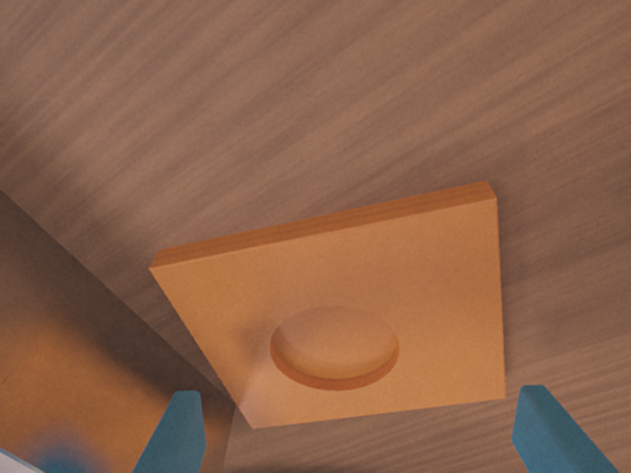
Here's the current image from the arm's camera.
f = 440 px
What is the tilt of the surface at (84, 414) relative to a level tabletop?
Approx. 90 degrees
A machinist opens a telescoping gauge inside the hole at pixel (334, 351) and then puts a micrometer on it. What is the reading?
Approx. 4 cm
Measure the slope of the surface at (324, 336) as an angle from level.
Approx. 0 degrees
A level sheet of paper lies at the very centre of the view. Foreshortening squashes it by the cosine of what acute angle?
Approx. 36 degrees
